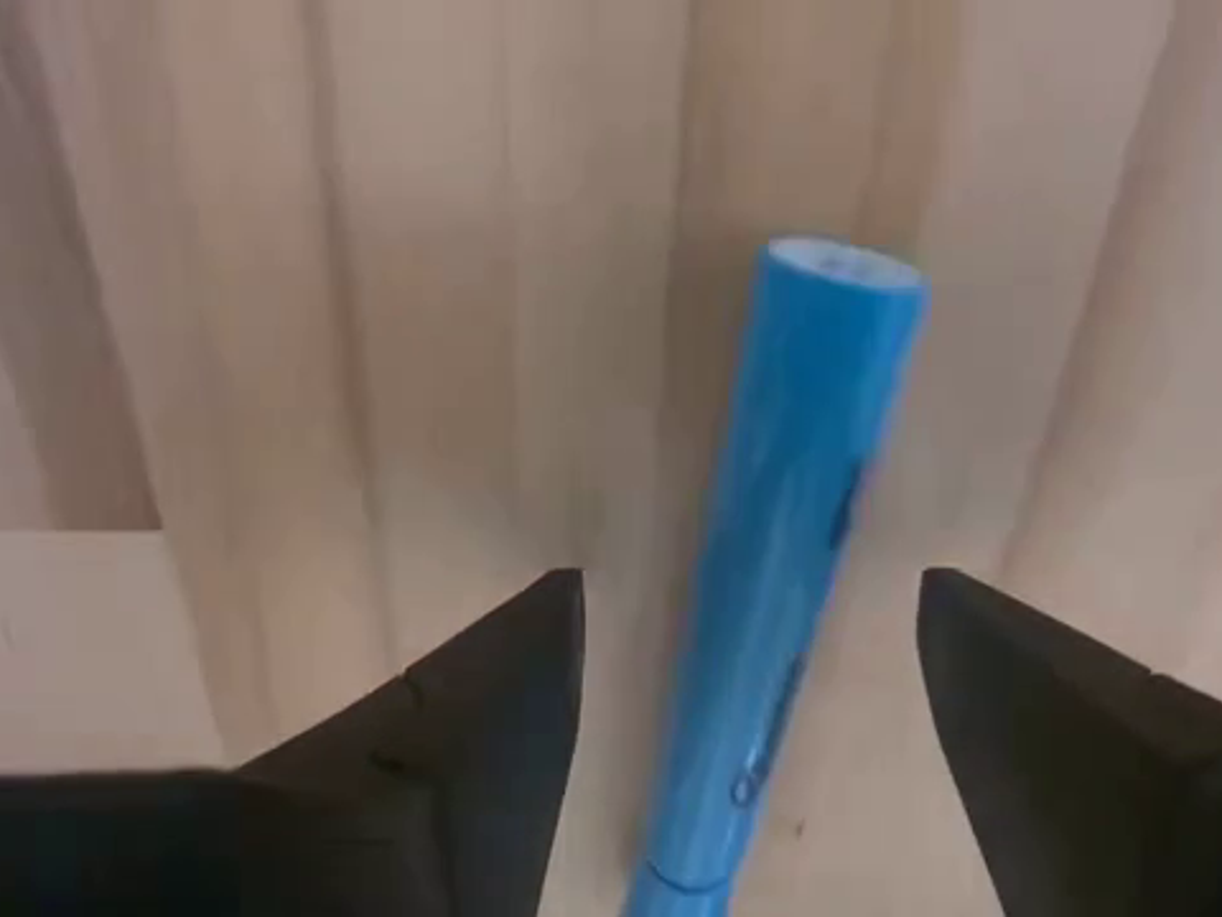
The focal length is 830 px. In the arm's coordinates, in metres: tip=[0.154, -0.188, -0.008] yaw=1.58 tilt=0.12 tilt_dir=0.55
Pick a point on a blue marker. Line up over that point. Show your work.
Blue marker: pixel (782, 551)
Spot straight below the gripper: (759, 603)
Offset right in the picture ≈ 0.001 m
Offset up in the picture ≈ 0.013 m
Picture right, in the arm's axes = (cos(yaw), sin(yaw)) = (cos(1.58), sin(1.58)) = (-0.009, 1.000)
Picture up, in the arm's axes = (-sin(yaw), cos(yaw)) = (-1.000, -0.009)
Move = offset right × picture right + offset up × picture up = 0.001 × (-0.009, 1.000) + 0.013 × (-1.000, -0.009) = (-0.013, 0.001) m
Target = tip + move = (0.154, -0.188) + (-0.013, 0.001) = (0.141, -0.187) m
Distance to move = √((-0.013)² + 0.001²) = 0.013 m
Lined up to begin with (within 0.02 m)? 0.013 < 0.02, so yes
